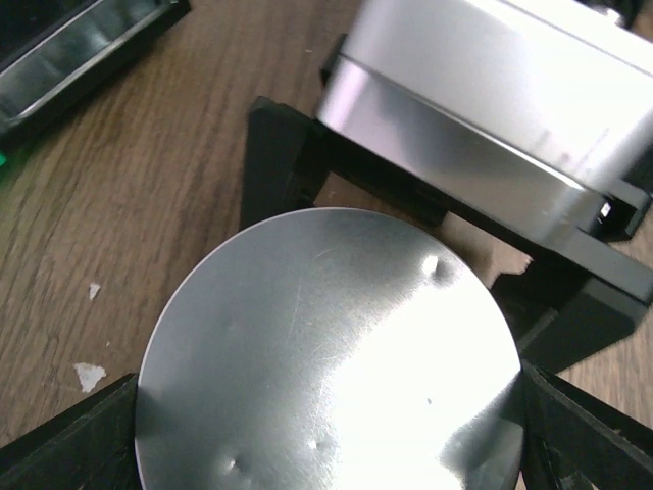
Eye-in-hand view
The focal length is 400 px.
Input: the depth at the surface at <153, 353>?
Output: Around 90 millimetres.
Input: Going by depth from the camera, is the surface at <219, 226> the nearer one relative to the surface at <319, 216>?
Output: no
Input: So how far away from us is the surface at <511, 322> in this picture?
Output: 125 millimetres from the camera.
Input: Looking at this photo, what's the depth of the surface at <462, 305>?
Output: 89 millimetres.
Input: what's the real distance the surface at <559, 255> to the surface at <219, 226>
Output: Straight line: 153 millimetres.
